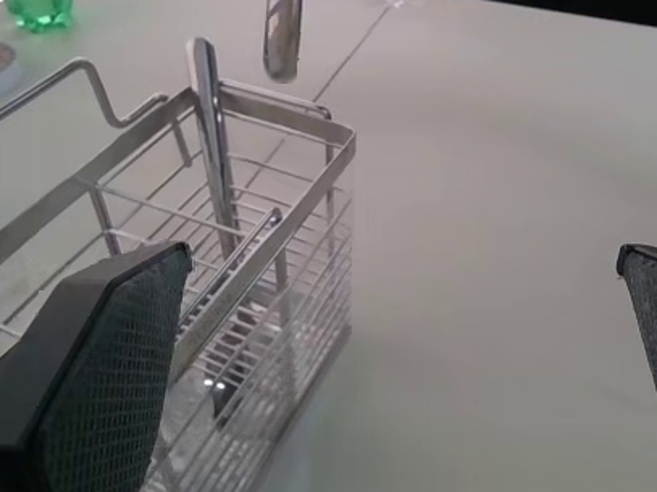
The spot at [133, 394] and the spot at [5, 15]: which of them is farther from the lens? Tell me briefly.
The spot at [5, 15], it's more distant.
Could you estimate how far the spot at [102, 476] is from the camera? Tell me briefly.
Its depth is about 72 mm.
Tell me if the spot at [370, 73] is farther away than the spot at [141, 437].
yep
